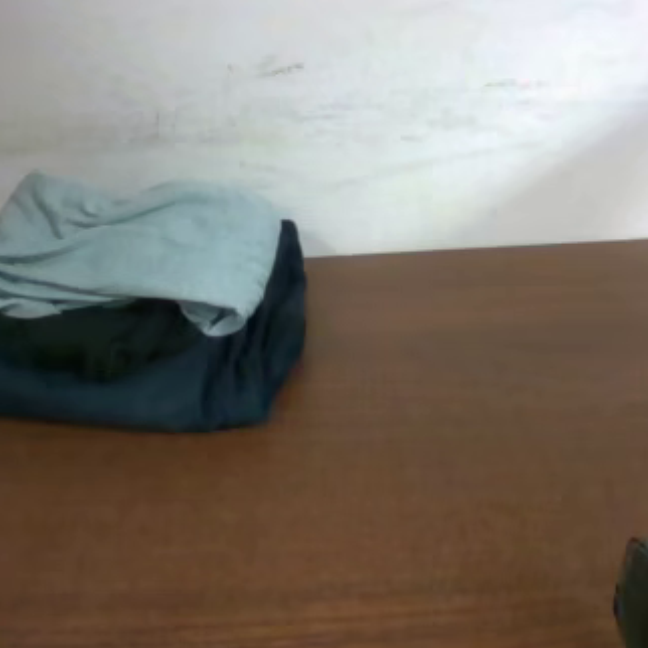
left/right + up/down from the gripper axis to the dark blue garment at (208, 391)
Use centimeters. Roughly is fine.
left 6 centimeters; down 13 centimeters
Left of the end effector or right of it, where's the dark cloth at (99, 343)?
left
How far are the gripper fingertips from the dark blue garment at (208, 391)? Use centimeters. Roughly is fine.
31 centimeters
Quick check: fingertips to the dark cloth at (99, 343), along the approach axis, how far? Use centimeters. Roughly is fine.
29 centimeters
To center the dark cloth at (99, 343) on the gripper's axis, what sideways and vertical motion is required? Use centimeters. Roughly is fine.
left 13 centimeters; down 11 centimeters
